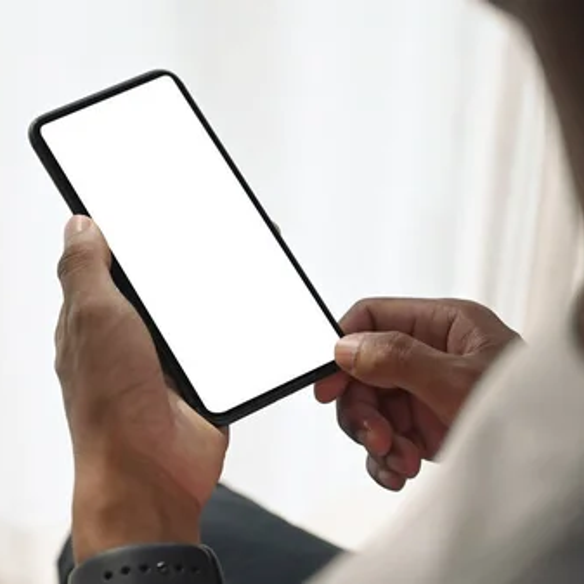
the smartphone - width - 7 centimeters
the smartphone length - 15 centimeters
